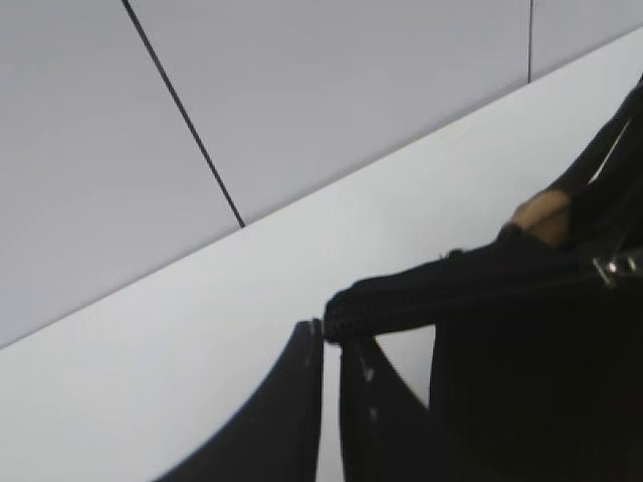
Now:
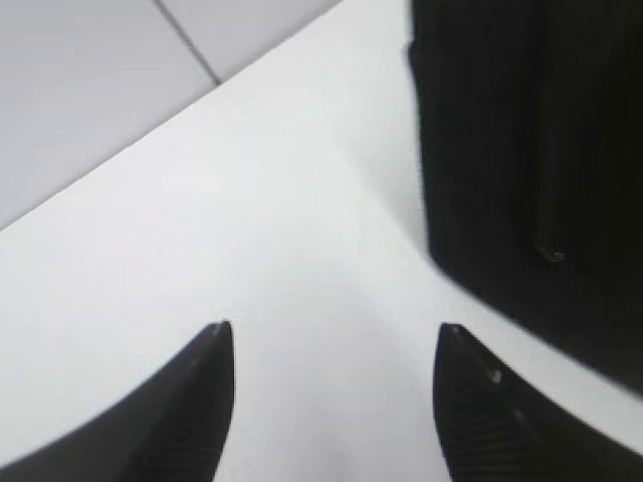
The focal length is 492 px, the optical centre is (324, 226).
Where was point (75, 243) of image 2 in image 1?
[98, 355]
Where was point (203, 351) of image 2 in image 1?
on the gripper
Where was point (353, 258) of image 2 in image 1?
hidden
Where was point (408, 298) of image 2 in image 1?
hidden
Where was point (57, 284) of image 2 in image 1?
[74, 396]
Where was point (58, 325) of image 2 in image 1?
[70, 441]
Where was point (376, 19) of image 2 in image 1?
[400, 180]
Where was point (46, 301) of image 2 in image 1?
[61, 413]
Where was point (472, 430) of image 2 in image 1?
on the gripper
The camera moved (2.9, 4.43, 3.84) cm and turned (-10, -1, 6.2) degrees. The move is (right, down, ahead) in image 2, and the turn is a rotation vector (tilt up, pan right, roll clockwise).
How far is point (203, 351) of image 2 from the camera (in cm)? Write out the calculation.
In image 1: it moves with the camera, so can't triangulate
Estimated depth ≈ 10.0 cm
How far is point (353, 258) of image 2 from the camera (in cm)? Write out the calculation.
In image 1: hidden, so can't triangulate
Estimated depth ≈ 32.9 cm
